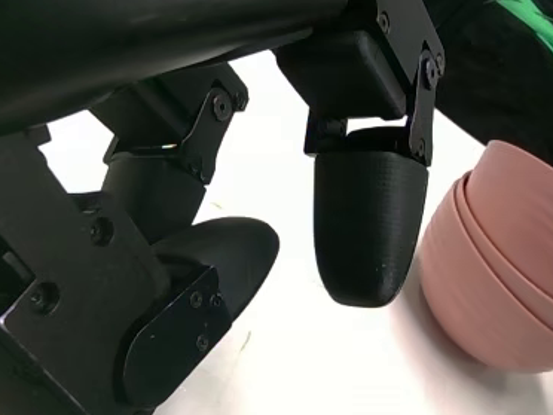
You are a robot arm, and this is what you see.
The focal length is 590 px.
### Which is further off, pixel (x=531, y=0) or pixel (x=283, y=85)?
Pixel (x=531, y=0)

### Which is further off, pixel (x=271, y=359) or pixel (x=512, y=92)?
Pixel (x=512, y=92)

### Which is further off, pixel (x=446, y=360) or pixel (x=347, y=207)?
Pixel (x=446, y=360)

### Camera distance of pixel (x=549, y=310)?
25.9 cm

